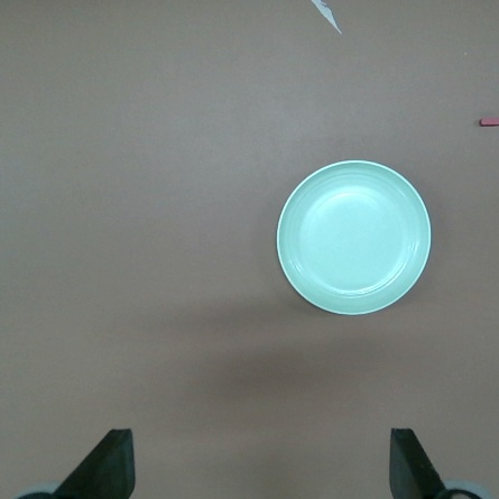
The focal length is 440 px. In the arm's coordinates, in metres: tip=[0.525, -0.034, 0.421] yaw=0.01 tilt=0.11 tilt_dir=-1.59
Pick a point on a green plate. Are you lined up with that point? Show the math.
Green plate: pixel (352, 229)
Where the gripper would land: (283, 262)
Offset right in the image ≈ 0.091 m
Offset up in the image ≈ 0.040 m
Image right, in the arm's axes = (cos(yaw), sin(yaw)) = (cos(0.01), sin(0.01)) = (1.000, 0.010)
Image up, in the arm's axes = (-sin(yaw), cos(yaw)) = (-0.010, 1.000)
Move = offset right * image right + offset up * image up = 0.091 * (1.000, 0.010) + 0.040 * (-0.010, 1.000) = (0.091, 0.041) m
New position = tip + move = (0.525, -0.034) + (0.091, 0.041) = (0.616, 0.007) m
Length of the move = sqrt(0.091^2 + 0.041^2) = 0.100 m
Lined up (within 0.02 m)? 0.100 >= 0.02, so no
